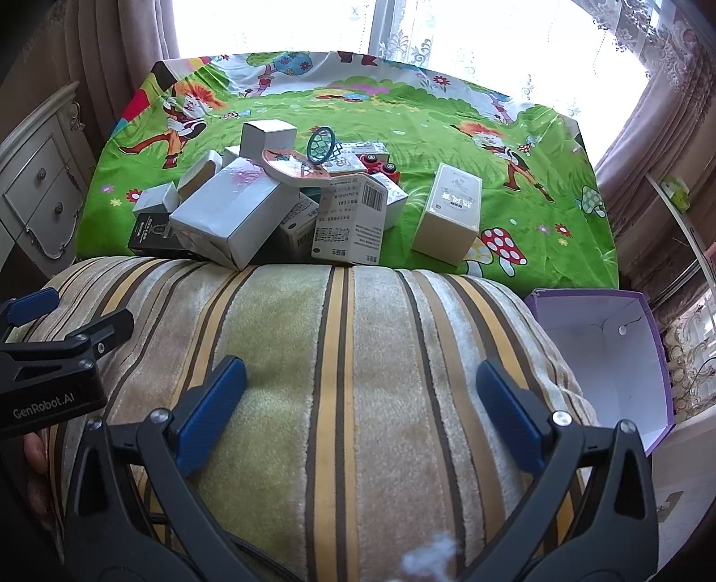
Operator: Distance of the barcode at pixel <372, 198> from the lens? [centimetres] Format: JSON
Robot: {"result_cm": 21.0}
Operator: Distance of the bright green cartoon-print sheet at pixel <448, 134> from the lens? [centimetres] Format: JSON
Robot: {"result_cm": 43.6}
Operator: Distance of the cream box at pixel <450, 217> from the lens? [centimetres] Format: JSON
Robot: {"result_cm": 22.6}
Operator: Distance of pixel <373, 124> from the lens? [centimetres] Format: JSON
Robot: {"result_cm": 41.6}
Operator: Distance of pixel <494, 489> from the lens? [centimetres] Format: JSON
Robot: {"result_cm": 6.7}
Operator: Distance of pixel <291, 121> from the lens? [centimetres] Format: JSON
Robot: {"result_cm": 39.4}
